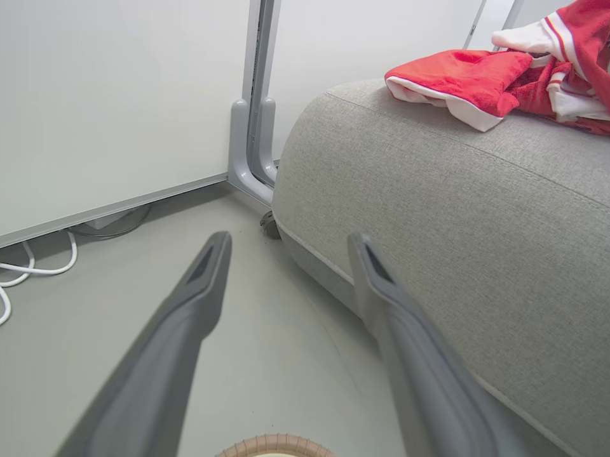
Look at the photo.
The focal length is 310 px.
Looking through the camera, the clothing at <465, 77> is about 11.9 inches away.
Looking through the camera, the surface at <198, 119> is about 22.4 inches away.
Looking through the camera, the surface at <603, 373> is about 9.9 inches away.
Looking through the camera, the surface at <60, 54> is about 14.4 inches away.
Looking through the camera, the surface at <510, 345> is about 11.8 inches away.
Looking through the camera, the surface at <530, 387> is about 11.7 inches away.
